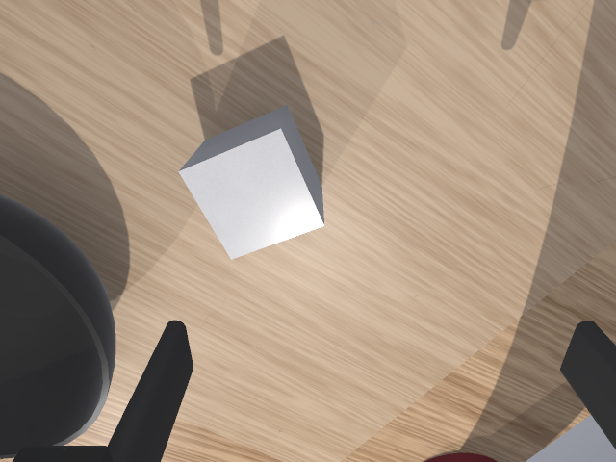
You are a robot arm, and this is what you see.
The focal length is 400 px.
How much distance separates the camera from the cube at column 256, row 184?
around 16.5 centimetres

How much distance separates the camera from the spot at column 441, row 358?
around 27.4 centimetres

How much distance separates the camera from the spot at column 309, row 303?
around 25.2 centimetres

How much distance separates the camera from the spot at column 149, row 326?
around 26.3 centimetres

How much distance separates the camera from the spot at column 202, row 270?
around 24.1 centimetres

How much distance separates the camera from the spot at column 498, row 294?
around 24.8 centimetres

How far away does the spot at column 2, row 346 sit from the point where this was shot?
around 25.5 centimetres

